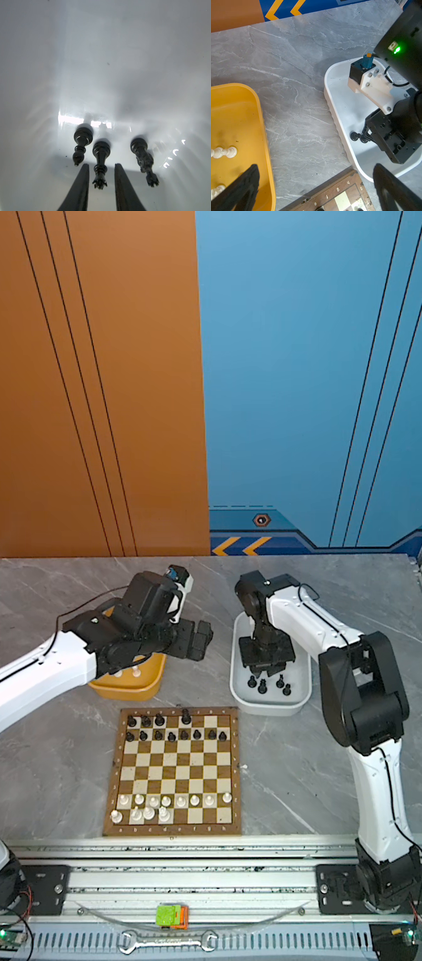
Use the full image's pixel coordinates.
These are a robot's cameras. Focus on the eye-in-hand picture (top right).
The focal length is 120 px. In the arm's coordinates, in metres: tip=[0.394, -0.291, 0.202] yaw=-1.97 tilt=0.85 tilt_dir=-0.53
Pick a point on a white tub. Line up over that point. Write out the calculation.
White tub: pixel (334, 113)
Where the gripper would land: (304, 159)
Offset right in the picture ≈ 0.060 m
Offset up in the picture ≈ 0.087 m
Picture right, in the arm's axes = (cos(yaw), sin(yaw)) = (cos(-1.97), sin(-1.97)) = (-0.389, -0.921)
Picture up, in the arm's axes = (-sin(yaw), cos(yaw)) = (0.921, -0.389)
Move = offset right × picture right + offset up × picture up = 0.060 × (-0.389, -0.921) + 0.087 × (0.921, -0.389) = (0.057, -0.089) m
Target = tip + move = (0.394, -0.291) + (0.057, -0.089) = (0.451, -0.380) m
Distance to move = √(0.057² + (-0.089)²) = 0.106 m
Lined up before the move (within 0.02 m)? 0.106 ≥ 0.02, so no
